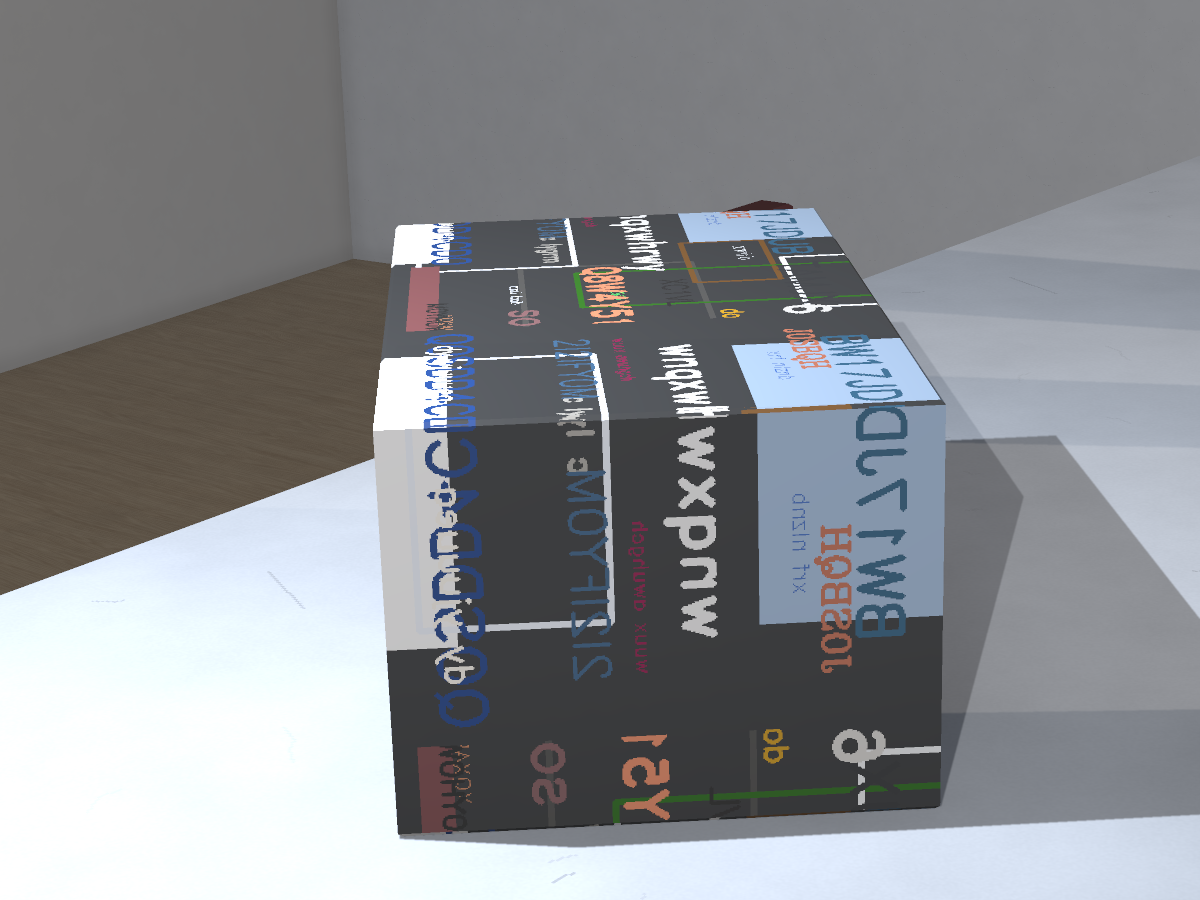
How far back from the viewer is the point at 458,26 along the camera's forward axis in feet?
14.604

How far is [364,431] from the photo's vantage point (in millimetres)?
3661

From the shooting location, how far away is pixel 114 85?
4.152 meters

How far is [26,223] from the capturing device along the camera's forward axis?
403.2 cm

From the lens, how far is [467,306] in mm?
463

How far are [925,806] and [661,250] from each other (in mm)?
141

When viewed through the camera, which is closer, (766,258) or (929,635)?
(929,635)

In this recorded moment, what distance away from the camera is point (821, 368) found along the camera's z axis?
1.362ft

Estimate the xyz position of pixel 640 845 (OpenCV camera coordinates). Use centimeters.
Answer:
(0.7, 6.7, 40.9)

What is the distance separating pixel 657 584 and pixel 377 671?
0.329 ft

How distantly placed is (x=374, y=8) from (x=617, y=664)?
425.6cm

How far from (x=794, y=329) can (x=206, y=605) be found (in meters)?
0.156

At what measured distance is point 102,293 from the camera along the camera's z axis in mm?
4202

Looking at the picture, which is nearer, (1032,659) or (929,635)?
(929,635)

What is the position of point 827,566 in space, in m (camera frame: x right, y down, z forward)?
(0.038, 0.019, 0.403)

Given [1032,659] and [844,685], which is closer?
[844,685]

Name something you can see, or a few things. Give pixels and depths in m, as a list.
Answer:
- box (654,526): 0.399 m

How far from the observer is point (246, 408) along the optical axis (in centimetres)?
379.5
